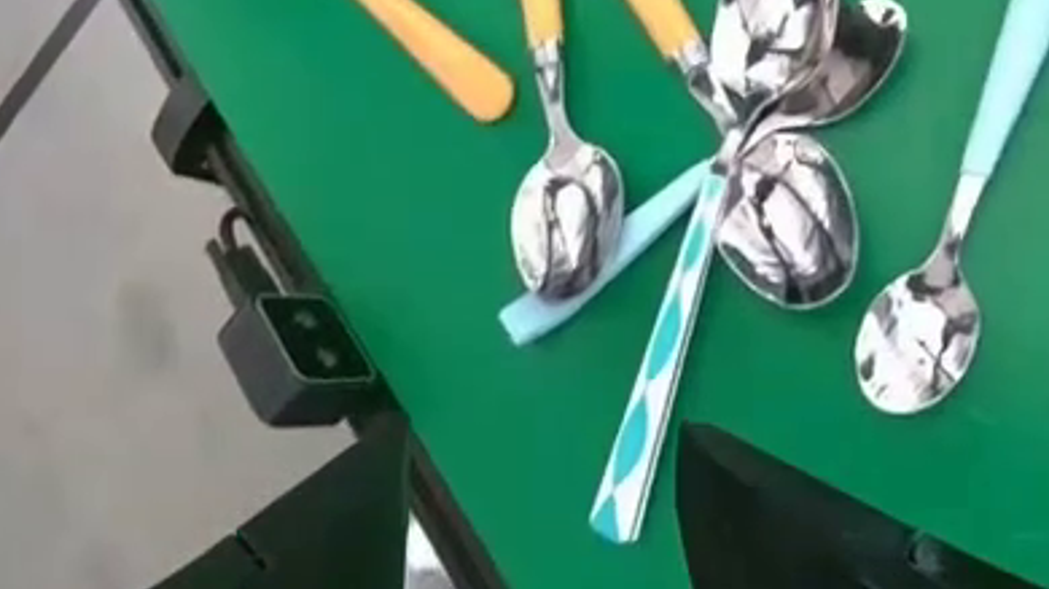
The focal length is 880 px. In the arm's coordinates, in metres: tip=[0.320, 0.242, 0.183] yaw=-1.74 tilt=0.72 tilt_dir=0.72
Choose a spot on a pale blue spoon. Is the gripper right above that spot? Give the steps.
Pale blue spoon: pixel (1015, 79)
Spot straight below the gripper: (832, 405)
Offset right in the picture ≈ 0.050 m
Offset up in the picture ≈ 0.090 m
Picture right, in the arm's axes = (cos(yaw), sin(yaw)) = (cos(-1.74), sin(-1.74)) = (-0.168, -0.986)
Picture up, in the arm's axes = (-sin(yaw), cos(yaw)) = (0.986, -0.168)
Move = offset right · picture right + offset up · picture up = 0.050 · (-0.168, -0.986) + 0.090 · (0.986, -0.168) = (0.080, -0.064) m
Target = tip + move = (0.320, 0.242) + (0.080, -0.064) = (0.400, 0.178) m
Length of the move = √(0.080² + (-0.064)²) = 0.102 m
Lined up (within 0.02 m)? 0.102 ≥ 0.02, so no
